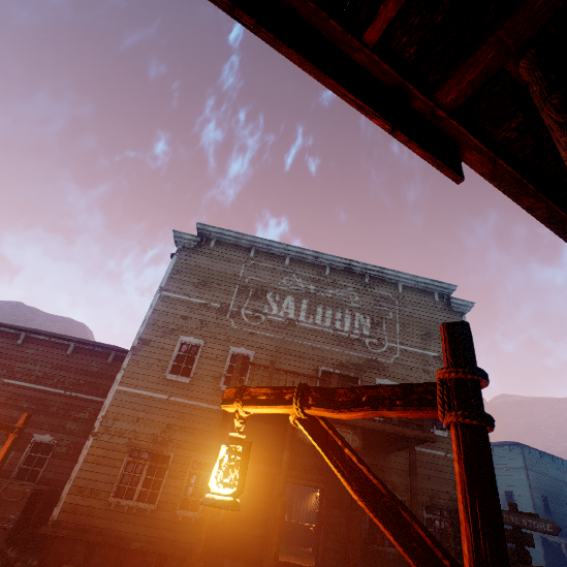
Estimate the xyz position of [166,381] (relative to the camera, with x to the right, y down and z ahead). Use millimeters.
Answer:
(-4198, 3570, 12122)

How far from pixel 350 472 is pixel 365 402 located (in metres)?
0.38

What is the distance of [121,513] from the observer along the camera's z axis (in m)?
9.93

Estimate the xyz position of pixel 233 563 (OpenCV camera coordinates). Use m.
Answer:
(-1.35, 7.72, 9.14)

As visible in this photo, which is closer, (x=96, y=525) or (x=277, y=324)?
(x=96, y=525)

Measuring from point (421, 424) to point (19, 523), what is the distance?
12460 millimetres

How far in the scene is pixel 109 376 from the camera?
48.2 feet

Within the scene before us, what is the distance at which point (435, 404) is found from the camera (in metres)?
1.62

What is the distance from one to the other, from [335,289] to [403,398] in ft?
45.5

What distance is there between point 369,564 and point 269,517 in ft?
11.1

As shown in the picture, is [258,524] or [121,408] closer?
[258,524]

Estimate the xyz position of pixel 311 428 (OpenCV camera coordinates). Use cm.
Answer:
(18, 90, 205)

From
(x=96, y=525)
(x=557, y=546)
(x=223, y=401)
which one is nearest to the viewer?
(x=223, y=401)

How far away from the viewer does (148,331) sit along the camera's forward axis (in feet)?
42.8

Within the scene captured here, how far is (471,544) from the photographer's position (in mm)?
1270

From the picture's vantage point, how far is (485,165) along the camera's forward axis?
2.30 meters

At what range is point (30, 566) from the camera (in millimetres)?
8956

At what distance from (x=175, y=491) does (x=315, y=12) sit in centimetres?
1223

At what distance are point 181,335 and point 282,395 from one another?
1177 centimetres

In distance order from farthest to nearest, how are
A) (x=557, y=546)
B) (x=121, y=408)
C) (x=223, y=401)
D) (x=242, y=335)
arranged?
1. (x=557, y=546)
2. (x=242, y=335)
3. (x=121, y=408)
4. (x=223, y=401)

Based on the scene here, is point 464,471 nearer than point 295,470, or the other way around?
point 464,471

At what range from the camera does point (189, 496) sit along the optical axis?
414 inches

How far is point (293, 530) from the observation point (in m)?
17.7
